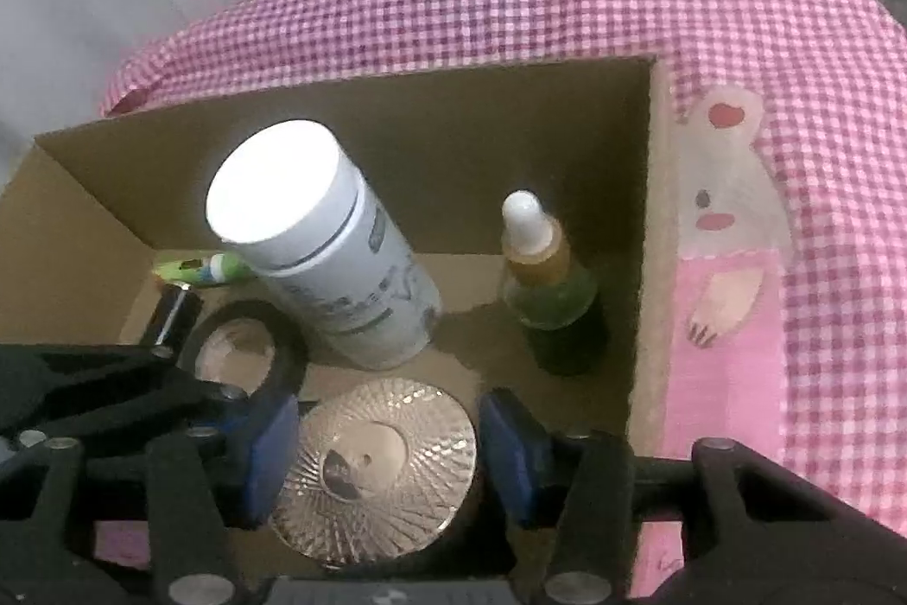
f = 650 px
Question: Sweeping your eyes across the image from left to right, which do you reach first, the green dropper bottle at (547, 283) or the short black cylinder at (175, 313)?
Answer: the short black cylinder

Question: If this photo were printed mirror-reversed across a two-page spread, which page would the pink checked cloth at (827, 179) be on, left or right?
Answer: left

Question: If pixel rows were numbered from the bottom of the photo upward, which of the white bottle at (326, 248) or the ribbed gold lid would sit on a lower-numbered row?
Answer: the ribbed gold lid

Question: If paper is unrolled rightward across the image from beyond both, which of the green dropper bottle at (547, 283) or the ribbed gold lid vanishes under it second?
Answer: the green dropper bottle

